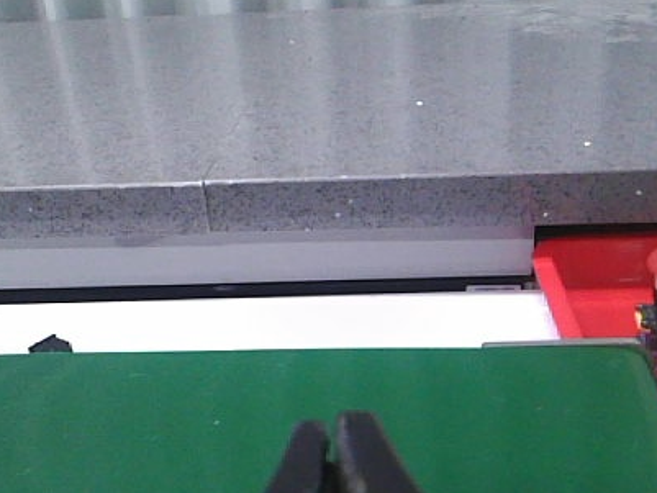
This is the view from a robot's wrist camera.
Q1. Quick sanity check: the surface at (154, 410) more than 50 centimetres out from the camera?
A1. no

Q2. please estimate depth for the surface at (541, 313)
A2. About 54.7 centimetres.

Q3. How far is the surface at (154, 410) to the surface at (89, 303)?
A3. About 26.2 centimetres apart.

